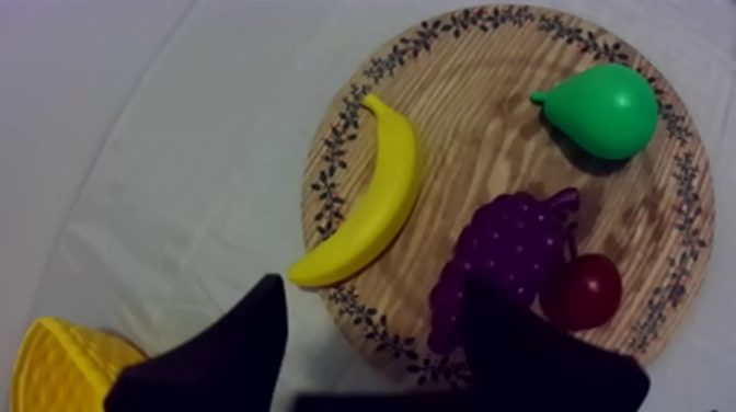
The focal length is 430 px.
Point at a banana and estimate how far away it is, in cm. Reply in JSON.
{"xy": [346, 252], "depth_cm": 28.9}
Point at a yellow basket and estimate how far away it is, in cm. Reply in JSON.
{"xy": [72, 385], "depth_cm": 34.2}
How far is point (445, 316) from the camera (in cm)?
26.9
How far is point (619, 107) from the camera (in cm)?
24.2
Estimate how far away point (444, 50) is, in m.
0.34
